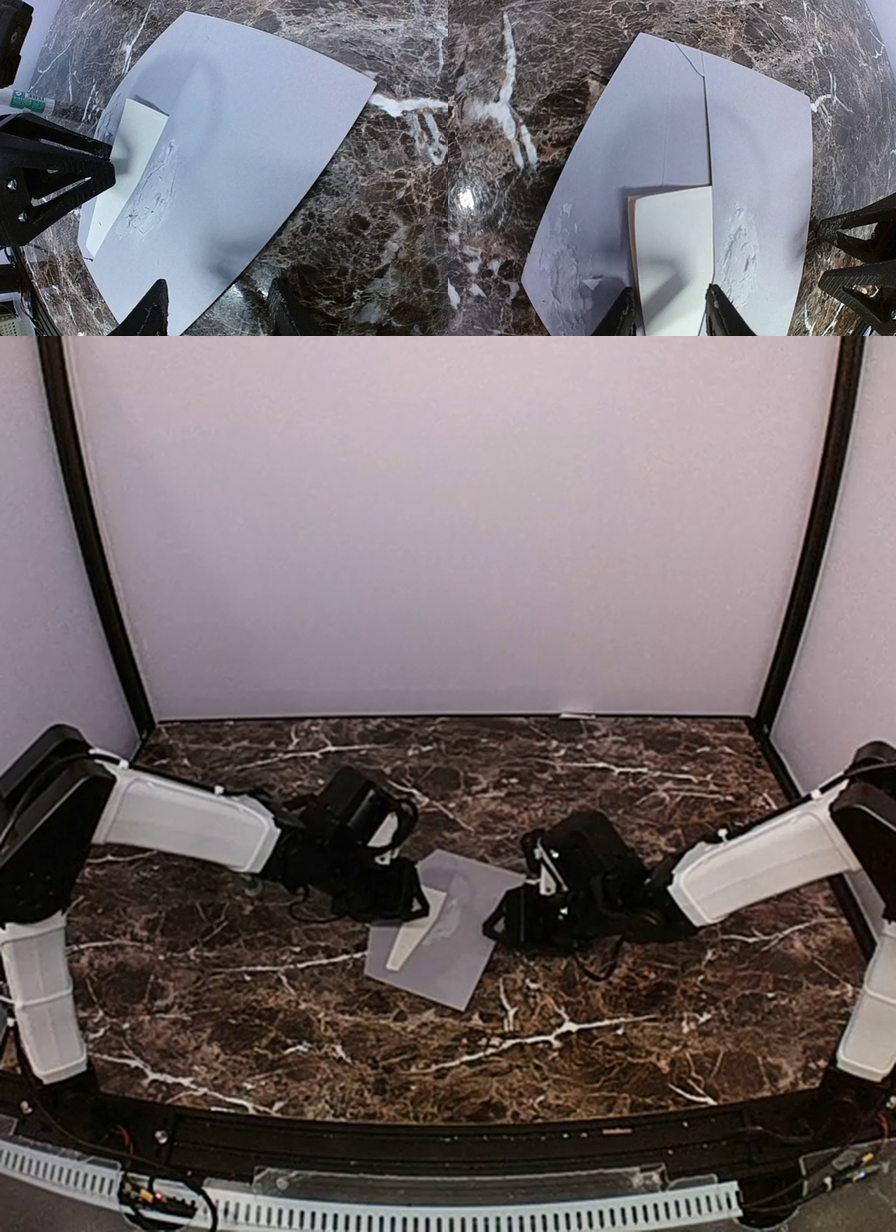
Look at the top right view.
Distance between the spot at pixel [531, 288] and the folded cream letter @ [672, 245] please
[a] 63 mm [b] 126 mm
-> a
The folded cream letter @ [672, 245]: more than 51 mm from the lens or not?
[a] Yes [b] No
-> a
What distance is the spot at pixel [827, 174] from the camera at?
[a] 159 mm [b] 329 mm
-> a
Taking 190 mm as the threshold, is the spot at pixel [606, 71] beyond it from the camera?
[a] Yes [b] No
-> b
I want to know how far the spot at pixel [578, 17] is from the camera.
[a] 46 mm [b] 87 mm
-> b
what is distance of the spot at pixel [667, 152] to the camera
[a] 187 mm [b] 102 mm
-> b
